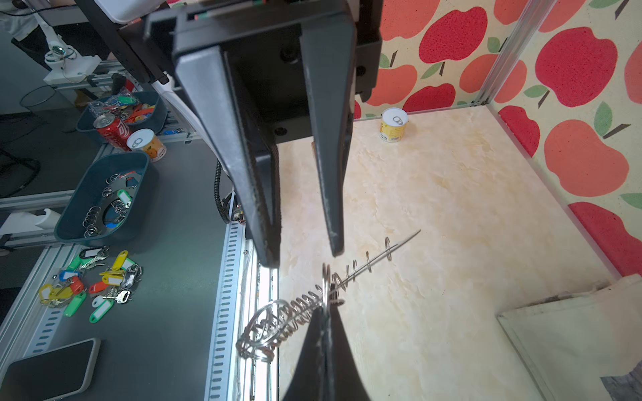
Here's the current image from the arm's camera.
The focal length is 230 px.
I'd like to know how much farther the point at 492,62 is than the point at 445,345 from where the camera is. I need it in mm. No need to be exact. approx. 287 millimetres
ok so the point at 492,263 and the point at 297,128, which one is further away from the camera in this shot the point at 492,263
How far is the point at 590,229 from where the picture was taken? I need it in mm. No need to be exact. approx. 533 millimetres
Less than 210 millimetres between the lens and the point at 492,327? Return a boolean. false
Give me the range from the camera to the point at 206,270. I need it in mm. No need to be exact. approx. 517 millimetres
Based on this photo, what's the distance between the point at 492,327 and the point at 206,270? I need it in mm. No need to be exact. approx. 605 millimetres
